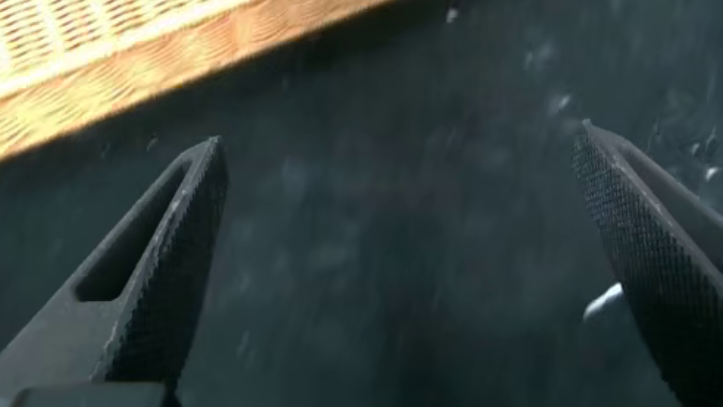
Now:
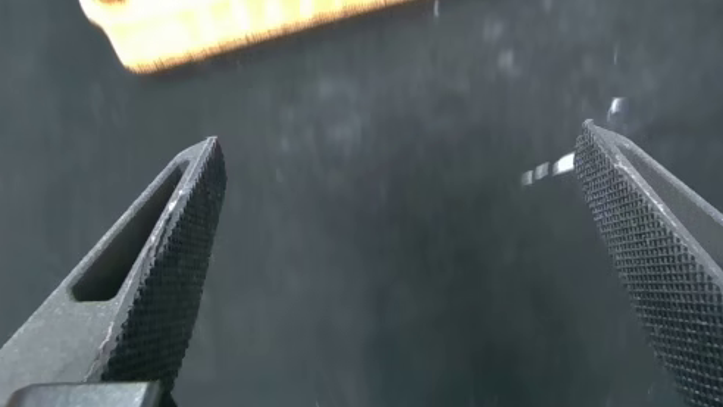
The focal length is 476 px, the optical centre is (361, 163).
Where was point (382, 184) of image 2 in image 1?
[395, 335]
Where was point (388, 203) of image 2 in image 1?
[406, 366]
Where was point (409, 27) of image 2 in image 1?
[412, 49]
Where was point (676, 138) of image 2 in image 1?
out of view
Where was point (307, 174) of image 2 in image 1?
[283, 329]
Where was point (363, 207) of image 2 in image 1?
[371, 377]
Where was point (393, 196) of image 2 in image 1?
[412, 354]
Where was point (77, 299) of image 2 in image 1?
on the gripper
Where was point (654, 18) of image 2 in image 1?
out of view
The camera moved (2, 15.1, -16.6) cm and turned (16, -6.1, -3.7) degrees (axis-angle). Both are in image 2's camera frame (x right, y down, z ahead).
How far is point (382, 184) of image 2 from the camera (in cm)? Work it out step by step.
Match in image 1: (395, 335)
Lens distortion: small
Without the rotation = (395, 335) rotated by (-16, 6.1, 3.7) degrees = (439, 515)
Shift in y = 515 - 184 = 331 px
Pixels from centre = 515 - 163 = 352 px
Depth = (focal length * move down - pixels from centre * move ahead) / shift = (476 * 15.1 - 352 * (-16.6)) / 331 = (7187.6 - (-5843.2)) / 331 = 13030.8 / 331 = 39.4 cm
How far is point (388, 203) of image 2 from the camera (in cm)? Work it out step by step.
Match in image 1: (406, 366)
Lens distortion: small
Without the rotation = (406, 366) rotated by (-16, 6.1, 3.7) degrees = (451, 560)
Shift in y = 560 - 203 = 357 px
Pixels from centre = 560 - 163 = 397 px
Depth = (focal length * move down - pixels from centre * move ahead) / shift = (476 * 15.1 - 397 * (-16.6)) / 357 = (7187.6 - (-6590.2)) / 357 = 13777.8 / 357 = 38.6 cm
